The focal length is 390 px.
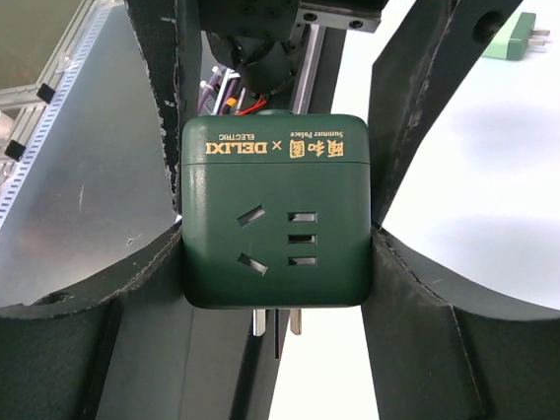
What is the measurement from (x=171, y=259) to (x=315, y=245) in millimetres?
44

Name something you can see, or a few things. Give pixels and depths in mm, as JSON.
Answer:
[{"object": "small green plug", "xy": [516, 38], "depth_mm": 438}]

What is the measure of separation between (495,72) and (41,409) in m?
0.516

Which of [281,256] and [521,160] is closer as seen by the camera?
[281,256]

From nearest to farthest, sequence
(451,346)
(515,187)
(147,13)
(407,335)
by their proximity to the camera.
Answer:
(451,346) < (407,335) < (147,13) < (515,187)

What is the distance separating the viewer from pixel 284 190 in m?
0.125

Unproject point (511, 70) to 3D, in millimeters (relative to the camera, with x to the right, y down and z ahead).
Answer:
(255, -154, 446)

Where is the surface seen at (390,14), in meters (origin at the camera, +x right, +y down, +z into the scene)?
(0.156, -0.278, 0.568)

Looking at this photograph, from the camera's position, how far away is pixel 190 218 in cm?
12.5

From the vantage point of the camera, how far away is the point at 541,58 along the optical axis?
44.0 cm

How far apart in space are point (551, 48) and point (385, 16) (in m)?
0.218

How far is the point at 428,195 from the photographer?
1.323ft

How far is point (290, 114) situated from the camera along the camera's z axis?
127mm

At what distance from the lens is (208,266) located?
12.2cm

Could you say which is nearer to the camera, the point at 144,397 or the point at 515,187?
the point at 144,397

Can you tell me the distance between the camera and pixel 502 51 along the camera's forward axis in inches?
17.76

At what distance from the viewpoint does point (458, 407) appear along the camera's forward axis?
68 millimetres

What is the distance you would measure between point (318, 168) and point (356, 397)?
270 mm
